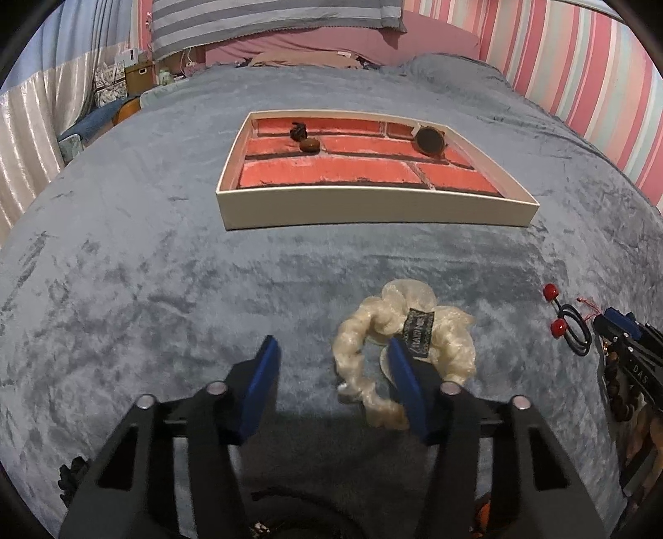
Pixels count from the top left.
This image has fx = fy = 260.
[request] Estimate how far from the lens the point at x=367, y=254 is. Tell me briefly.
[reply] Somewhere near 182 millimeters.
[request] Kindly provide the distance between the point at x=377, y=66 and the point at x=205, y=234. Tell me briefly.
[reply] I get 1746 millimeters.
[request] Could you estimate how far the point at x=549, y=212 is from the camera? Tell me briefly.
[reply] Looks like 283 millimeters.
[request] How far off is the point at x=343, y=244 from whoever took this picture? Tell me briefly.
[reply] Roughly 186 millimeters.
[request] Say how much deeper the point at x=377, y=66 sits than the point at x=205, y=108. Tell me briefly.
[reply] My estimate is 818 millimeters.
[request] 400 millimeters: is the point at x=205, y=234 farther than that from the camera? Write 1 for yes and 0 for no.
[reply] 0
